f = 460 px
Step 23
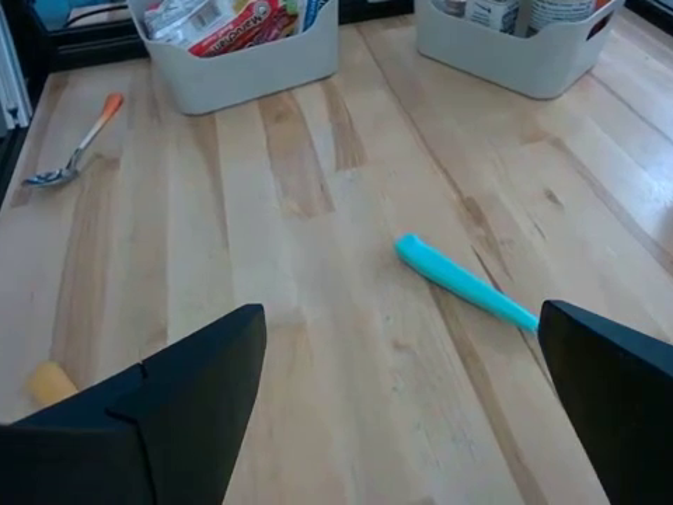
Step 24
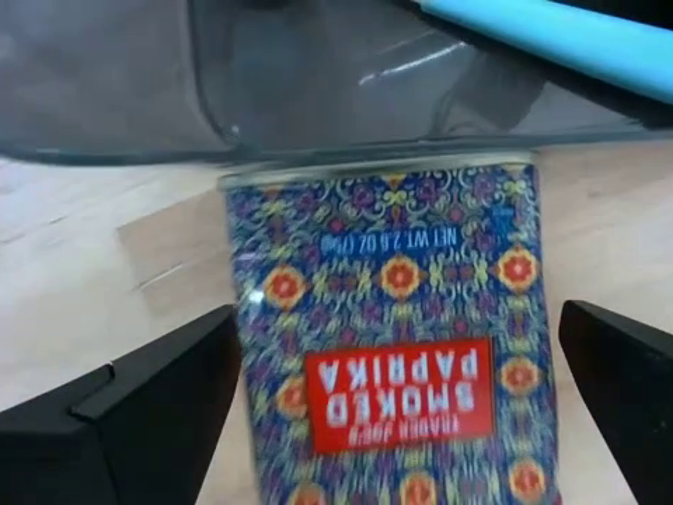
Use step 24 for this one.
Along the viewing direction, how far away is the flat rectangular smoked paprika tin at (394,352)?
97 millimetres

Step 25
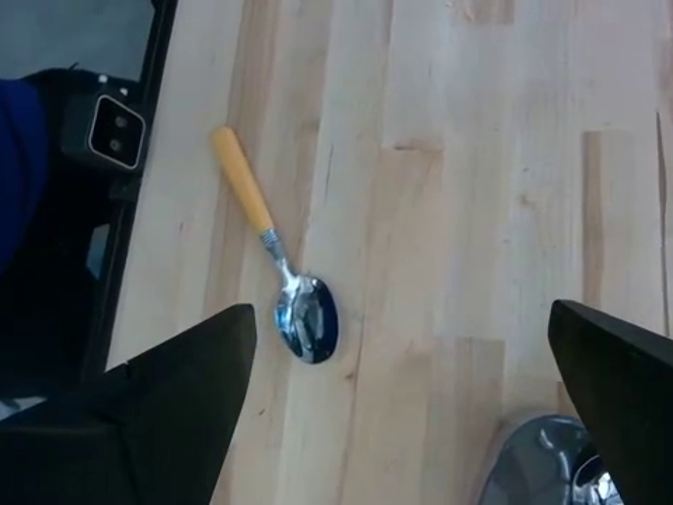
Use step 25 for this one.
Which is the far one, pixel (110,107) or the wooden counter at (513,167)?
Pixel (110,107)

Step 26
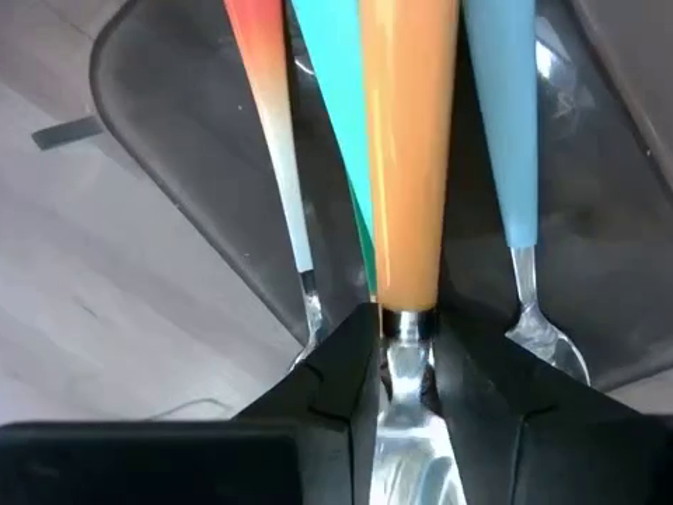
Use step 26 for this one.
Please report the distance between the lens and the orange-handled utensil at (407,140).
72 millimetres

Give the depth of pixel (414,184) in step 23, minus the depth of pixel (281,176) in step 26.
250 millimetres

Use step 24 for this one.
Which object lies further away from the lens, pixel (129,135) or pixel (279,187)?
Pixel (129,135)

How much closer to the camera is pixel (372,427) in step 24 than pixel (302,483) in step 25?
188 millimetres

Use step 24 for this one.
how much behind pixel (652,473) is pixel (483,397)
21 millimetres

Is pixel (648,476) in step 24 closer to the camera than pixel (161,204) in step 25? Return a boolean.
True

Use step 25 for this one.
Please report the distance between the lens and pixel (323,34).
347 millimetres

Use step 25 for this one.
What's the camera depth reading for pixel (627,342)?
77 millimetres

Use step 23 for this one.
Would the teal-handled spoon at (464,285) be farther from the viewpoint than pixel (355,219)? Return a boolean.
False

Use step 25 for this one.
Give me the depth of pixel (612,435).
81 millimetres

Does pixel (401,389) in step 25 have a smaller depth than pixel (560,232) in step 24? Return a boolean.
False

